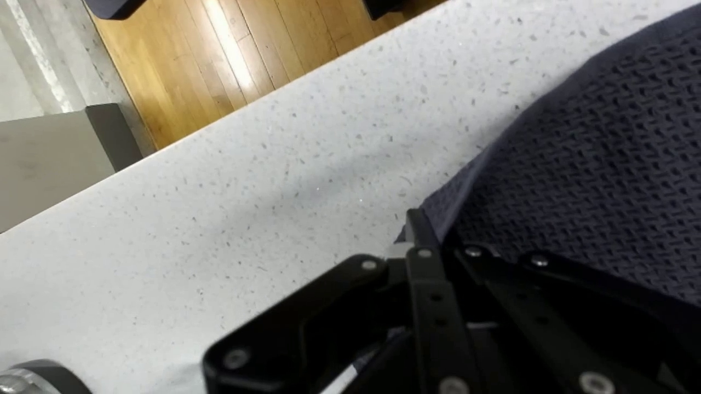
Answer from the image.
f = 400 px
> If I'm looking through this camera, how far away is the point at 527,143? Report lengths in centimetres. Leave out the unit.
15.7
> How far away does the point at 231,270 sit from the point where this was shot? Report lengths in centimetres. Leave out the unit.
25.5
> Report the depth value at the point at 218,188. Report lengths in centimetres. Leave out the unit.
23.8
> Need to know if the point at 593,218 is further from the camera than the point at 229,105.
No
